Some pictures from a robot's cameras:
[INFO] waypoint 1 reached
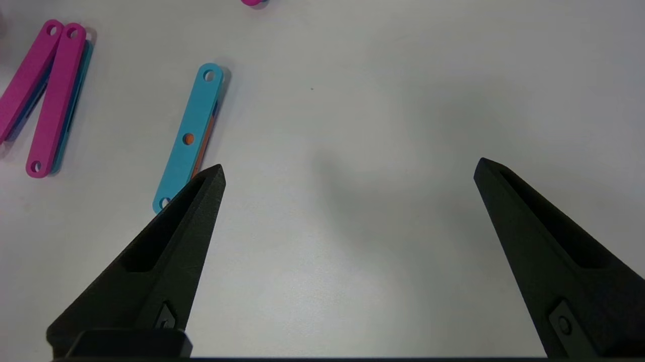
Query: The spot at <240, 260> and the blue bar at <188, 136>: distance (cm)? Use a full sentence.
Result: As the crow flies, the spot at <240, 260> to the blue bar at <188, 136> is 10.0 cm.
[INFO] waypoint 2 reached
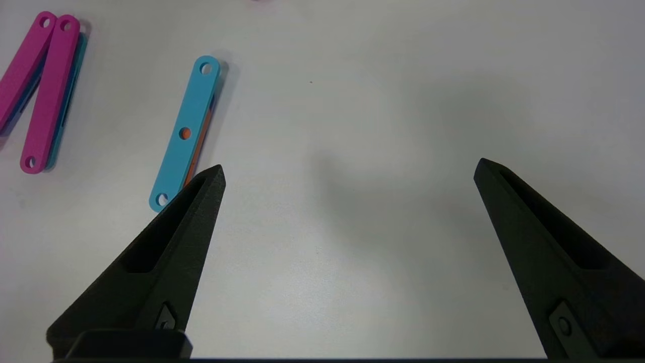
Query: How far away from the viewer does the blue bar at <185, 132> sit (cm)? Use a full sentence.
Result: The blue bar at <185, 132> lies at roughly 23.9 cm from the camera.
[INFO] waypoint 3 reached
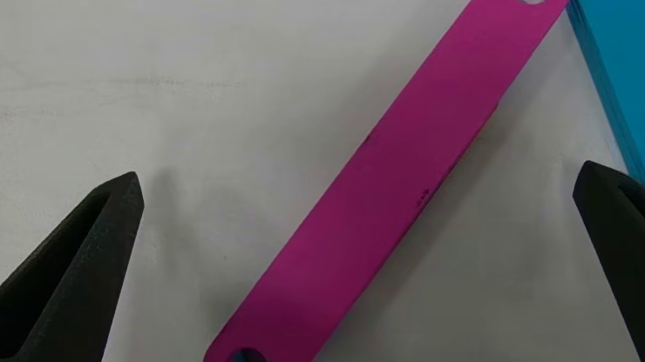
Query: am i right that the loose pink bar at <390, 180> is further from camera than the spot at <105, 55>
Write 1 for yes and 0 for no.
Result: 0
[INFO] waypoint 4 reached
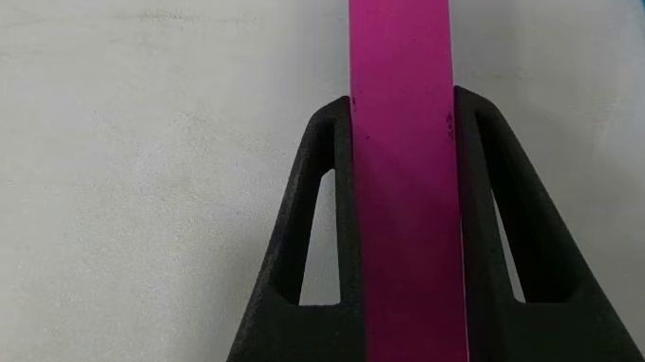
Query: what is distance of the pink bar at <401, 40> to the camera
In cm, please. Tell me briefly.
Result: The depth of the pink bar at <401, 40> is 12.2 cm.
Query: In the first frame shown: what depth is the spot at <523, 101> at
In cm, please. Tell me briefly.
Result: The spot at <523, 101> is at a depth of 22.3 cm.
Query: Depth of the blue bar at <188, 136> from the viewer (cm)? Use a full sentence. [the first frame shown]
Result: Measured from the camera, the blue bar at <188, 136> is 24.3 cm away.
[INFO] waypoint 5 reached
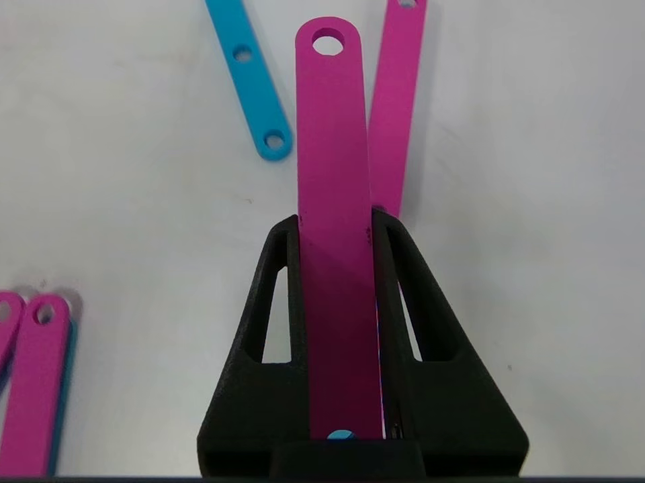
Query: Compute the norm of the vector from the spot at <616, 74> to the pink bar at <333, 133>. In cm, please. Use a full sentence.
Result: As the crow flies, the spot at <616, 74> to the pink bar at <333, 133> is 18.1 cm.
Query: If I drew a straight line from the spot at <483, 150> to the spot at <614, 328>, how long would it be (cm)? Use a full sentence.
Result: As the crow flies, the spot at <483, 150> to the spot at <614, 328> is 9.8 cm.
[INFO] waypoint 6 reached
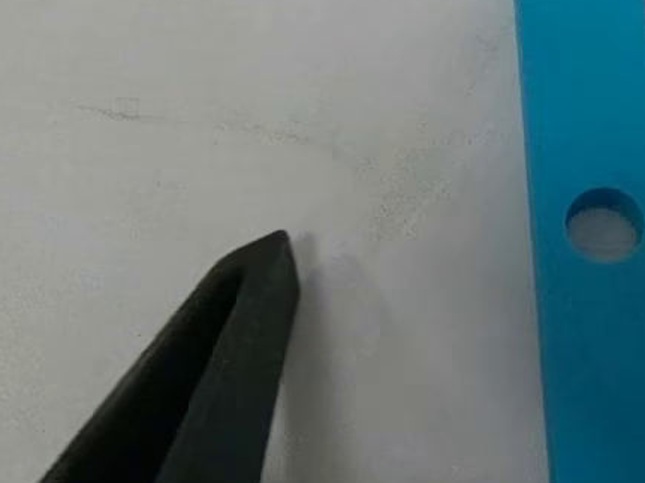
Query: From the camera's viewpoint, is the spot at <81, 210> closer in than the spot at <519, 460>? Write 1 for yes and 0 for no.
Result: 0
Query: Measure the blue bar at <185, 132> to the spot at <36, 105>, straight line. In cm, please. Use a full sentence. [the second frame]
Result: The estimated distance from the spot at <36, 105> to the blue bar at <185, 132> is 12.6 cm.
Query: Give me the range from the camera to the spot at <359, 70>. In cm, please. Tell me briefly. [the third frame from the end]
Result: The camera depth at the spot at <359, 70> is 12.2 cm.
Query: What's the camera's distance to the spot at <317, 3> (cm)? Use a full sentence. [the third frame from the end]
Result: From where the picture was taken, the spot at <317, 3> is about 14.3 cm away.
